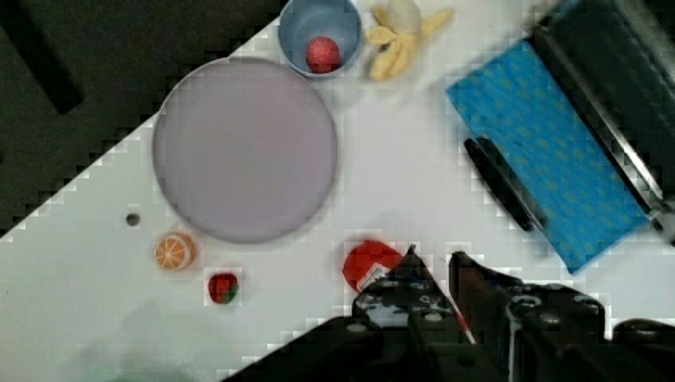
In camera coordinates, the surface at (37, 220) has a depth of 642 millimeters.
From the look of it, the door near (550, 167) is 627 millimeters from the camera.
In this photo, of the surface at (605, 171) and the surface at (363, 323), the one closer to the camera is the surface at (363, 323).
In this image, the depth of the surface at (152, 263) is roughly 657 millimeters.
distance from the surface at (152, 263) to the surface at (588, 229) is roughly 571 millimeters
The surface at (158, 350) is at a depth of 658 millimeters.
The 3D distance between the surface at (37, 220) and the surface at (158, 350) comes to 232 millimeters.
